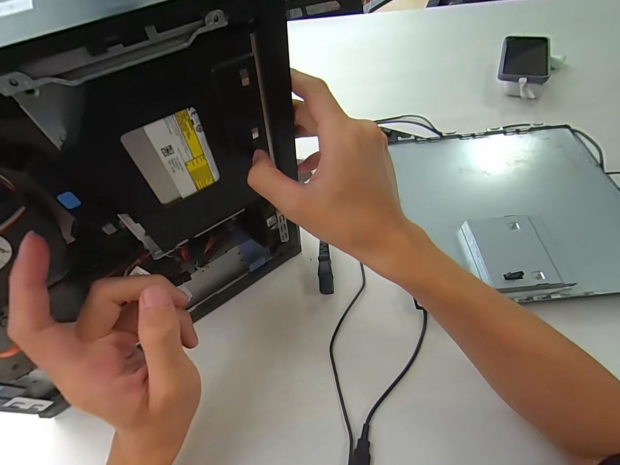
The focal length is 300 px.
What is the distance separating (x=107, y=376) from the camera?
0.171 m

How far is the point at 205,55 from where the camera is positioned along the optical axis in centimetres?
17.0

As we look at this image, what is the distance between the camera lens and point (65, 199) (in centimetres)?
18.3

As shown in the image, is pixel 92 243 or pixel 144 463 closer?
pixel 144 463

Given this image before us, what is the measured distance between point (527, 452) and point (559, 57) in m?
0.739

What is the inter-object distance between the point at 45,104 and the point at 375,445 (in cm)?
35.3

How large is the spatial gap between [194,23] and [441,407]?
0.361 metres

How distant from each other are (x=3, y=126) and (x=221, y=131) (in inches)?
5.04

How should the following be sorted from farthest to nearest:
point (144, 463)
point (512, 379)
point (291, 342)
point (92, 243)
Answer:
point (291, 342) → point (92, 243) → point (512, 379) → point (144, 463)

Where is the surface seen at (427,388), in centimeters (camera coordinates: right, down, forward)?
(11.6, 15.4, 29.7)

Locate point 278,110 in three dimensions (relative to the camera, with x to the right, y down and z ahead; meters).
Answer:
(-0.024, -0.092, 0.227)

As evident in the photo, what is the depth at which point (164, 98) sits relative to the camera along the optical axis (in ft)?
0.568

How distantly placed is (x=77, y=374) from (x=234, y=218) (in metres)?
0.195

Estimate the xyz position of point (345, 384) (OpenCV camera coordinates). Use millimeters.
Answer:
(37, 158, 314)

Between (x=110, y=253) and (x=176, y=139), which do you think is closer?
(x=176, y=139)

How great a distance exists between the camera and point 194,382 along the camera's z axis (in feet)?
0.642

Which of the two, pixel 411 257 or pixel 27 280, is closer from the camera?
pixel 27 280

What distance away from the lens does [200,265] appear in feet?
1.019

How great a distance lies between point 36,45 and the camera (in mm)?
129

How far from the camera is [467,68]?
2.039 ft

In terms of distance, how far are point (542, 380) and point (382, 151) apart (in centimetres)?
20.1

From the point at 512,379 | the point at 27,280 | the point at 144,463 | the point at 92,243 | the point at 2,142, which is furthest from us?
the point at 92,243

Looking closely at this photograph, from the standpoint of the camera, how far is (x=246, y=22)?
171 mm
